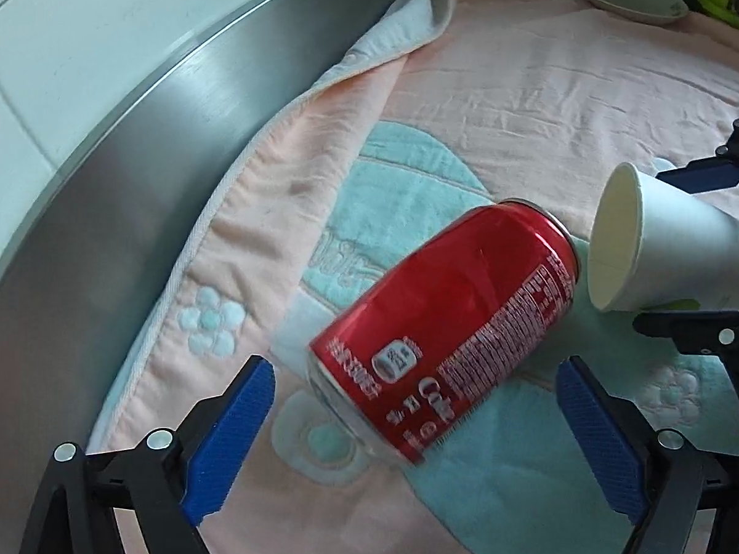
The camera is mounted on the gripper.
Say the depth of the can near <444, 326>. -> The can near <444, 326> has a depth from the camera of 4.9 inches.
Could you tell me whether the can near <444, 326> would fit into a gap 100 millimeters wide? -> Yes.
